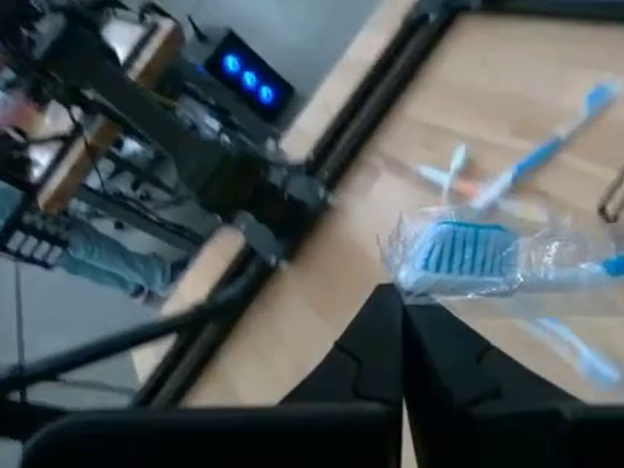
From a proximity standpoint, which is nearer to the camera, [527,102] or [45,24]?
[527,102]

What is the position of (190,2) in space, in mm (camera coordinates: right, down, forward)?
(-1259, -2425, 5028)

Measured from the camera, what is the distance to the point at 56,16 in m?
0.569

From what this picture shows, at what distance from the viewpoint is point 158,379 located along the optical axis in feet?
2.264

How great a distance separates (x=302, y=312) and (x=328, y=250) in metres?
0.083

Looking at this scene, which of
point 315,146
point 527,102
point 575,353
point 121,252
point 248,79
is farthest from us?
point 248,79

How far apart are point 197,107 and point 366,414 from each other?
9.445ft

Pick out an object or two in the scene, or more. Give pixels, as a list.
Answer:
- wrapped toothbrush (478, 251)

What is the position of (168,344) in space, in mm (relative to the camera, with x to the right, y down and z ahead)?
(-207, 162, 716)

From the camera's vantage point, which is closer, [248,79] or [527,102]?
[527,102]

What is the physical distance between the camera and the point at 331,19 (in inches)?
107.06

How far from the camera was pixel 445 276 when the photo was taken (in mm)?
111

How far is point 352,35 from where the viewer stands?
2.482m

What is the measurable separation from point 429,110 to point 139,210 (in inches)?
59.98

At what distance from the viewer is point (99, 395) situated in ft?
2.241

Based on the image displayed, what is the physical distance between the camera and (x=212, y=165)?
0.552 metres

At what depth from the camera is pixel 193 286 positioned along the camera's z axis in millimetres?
768

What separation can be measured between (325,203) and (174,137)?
20.0 centimetres
